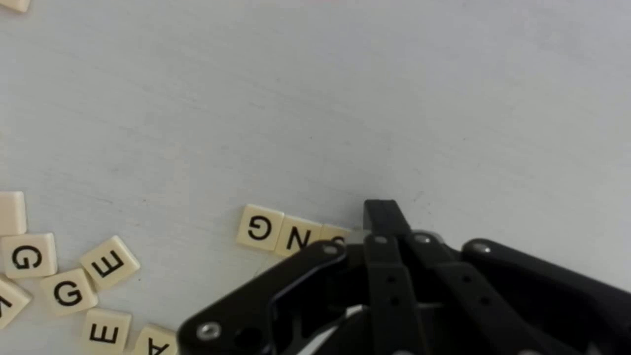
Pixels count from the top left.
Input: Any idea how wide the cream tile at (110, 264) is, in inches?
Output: 0.8 inches
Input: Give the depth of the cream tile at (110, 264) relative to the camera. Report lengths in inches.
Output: 6.4 inches
